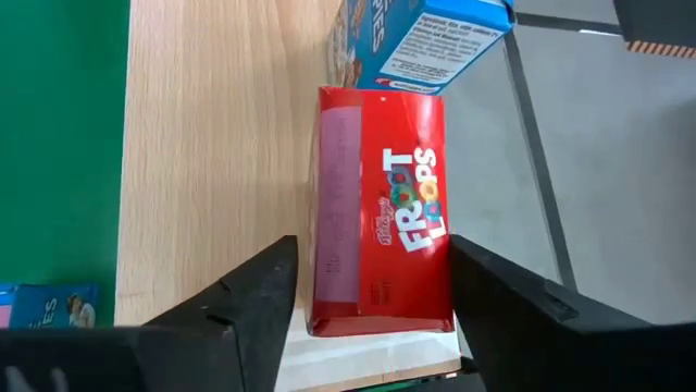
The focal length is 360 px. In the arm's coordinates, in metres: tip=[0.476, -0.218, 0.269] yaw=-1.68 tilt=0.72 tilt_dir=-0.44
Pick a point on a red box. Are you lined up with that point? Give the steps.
Red box: pixel (377, 184)
Where the gripper would land if lowered straight down: (378, 256)
Error right in the image ≈ -0.005 m
Error up in the image ≈ 0.018 m
Image right, in the arm's axes = (cos(yaw), sin(yaw)) = (cos(-1.68), sin(-1.68)) = (-0.109, -0.994)
Image up, in the arm's axes = (-sin(yaw), cos(yaw)) = (0.994, -0.109)
Move = error right * image right + error up * image up = -0.005 * (-0.109, -0.994) + 0.018 * (0.994, -0.109) = (0.018, 0.003) m
Target = tip + move = (0.476, -0.218) + (0.018, 0.003) = (0.494, -0.215) m
Length of the move = sqrt(0.018^2 + 0.003^2) = 0.018 m
Lined up (within 0.02 m)? 0.018 < 0.02, so yes
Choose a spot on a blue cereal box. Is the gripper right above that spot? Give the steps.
Blue cereal box: pixel (405, 43)
Where the gripper would land if lowered straight down: (378, 256)
Error right in the image ≈ 0.015 m
Error up in the image ≈ 0.086 m
Image right, in the arm's axes = (cos(yaw), sin(yaw)) = (cos(-1.68), sin(-1.68)) = (-0.109, -0.994)
Image up, in the arm's axes = (-sin(yaw), cos(yaw)) = (0.994, -0.109)
Move = error right * image right + error up * image up = 0.015 * (-0.109, -0.994) + 0.086 * (0.994, -0.109) = (0.084, -0.024) m
Target = tip + move = (0.476, -0.218) + (0.084, -0.024) = (0.560, -0.242) m
Length of the move = sqrt(0.084^2 + (-0.024)^2) = 0.087 m
Lined up (within 0.02 m)? 0.087 >= 0.02, so no
